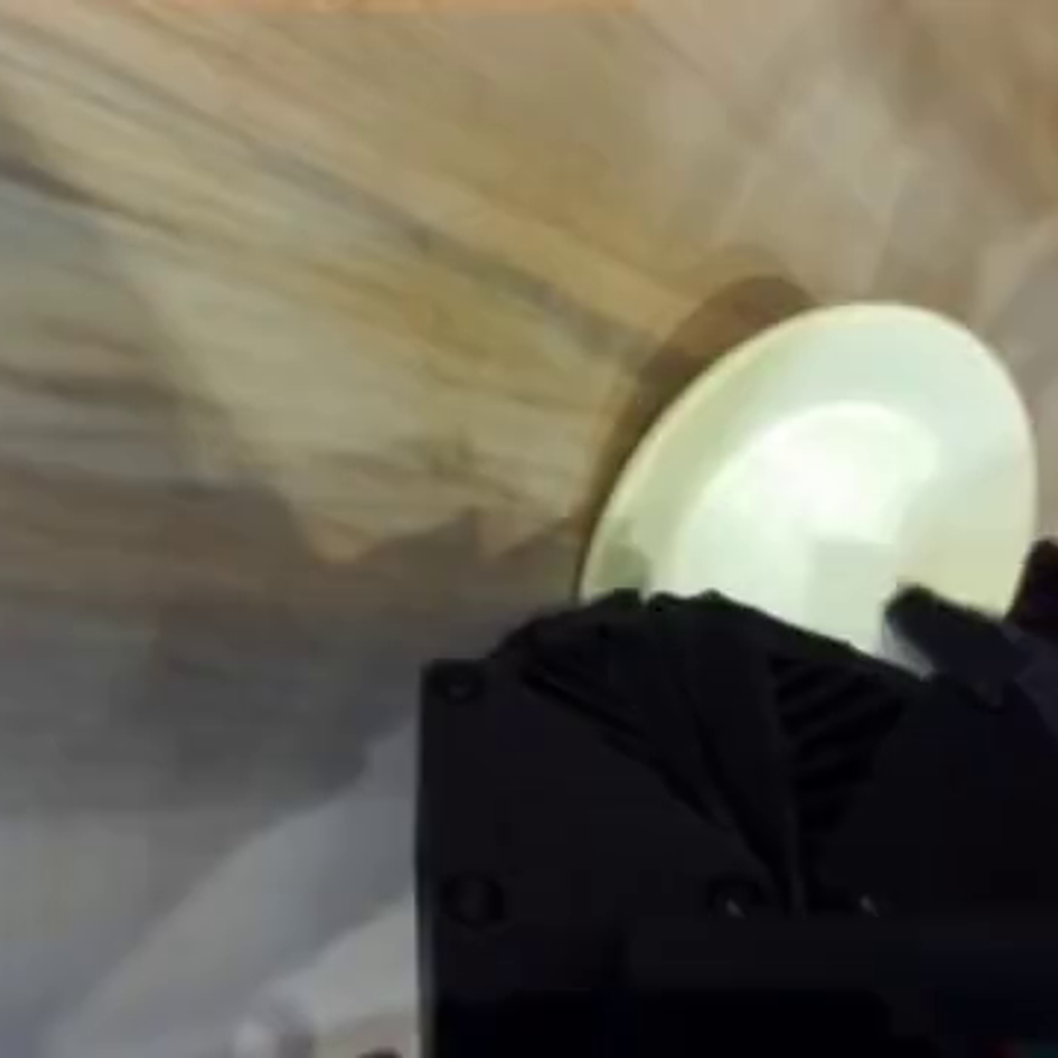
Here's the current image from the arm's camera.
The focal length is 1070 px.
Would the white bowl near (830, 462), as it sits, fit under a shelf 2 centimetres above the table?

No.

